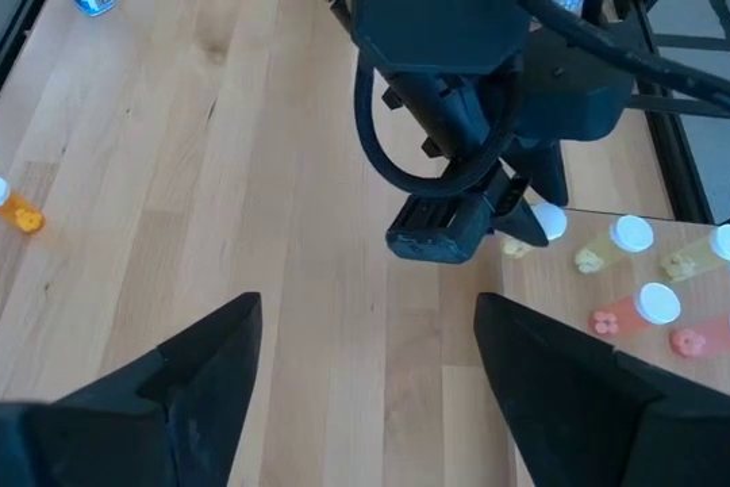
**Camera's-eye view: which sideways move, left or right, would risk hitting the pink bottle located at 727,333?**
Right

**Scanning this image right to left, as in Arabic, would you reach the white cap located at 656,299 after or before the centre?**
Before

**Would packing the white cap located at 656,299 away shrink the tally of items right of the gripper in the camera's view?**
Yes

